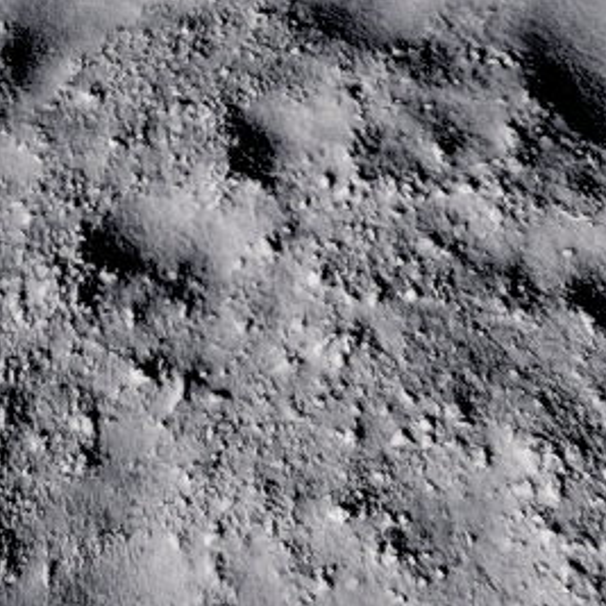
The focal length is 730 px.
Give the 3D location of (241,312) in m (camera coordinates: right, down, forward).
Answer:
(-0.31, 0.02, 3.96)

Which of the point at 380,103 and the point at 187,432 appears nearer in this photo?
the point at 187,432

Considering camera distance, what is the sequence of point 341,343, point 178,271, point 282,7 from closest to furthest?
point 341,343
point 178,271
point 282,7

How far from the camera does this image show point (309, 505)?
11.1 ft

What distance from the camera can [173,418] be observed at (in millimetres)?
3771

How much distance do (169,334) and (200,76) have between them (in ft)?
6.54

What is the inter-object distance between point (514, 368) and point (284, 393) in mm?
1117

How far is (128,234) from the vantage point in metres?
4.45

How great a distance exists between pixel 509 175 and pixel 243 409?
1.88 meters

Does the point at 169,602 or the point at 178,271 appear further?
the point at 178,271

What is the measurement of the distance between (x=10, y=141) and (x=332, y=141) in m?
2.37

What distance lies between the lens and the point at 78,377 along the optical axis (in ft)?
13.3

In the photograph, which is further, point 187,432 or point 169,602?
point 187,432

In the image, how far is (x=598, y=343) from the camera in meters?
3.32

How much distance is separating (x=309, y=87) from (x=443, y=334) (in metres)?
2.01

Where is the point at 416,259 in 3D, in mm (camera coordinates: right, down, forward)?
(611, -247, 3805)

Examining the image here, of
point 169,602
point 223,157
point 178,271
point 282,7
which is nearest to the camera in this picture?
point 169,602

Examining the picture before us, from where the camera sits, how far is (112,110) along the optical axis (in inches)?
199

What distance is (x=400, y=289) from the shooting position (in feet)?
12.3

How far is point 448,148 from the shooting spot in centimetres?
409

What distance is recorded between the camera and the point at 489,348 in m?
3.46

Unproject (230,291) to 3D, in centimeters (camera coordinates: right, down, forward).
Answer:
(-38, -9, 404)

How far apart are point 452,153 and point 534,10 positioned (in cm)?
125
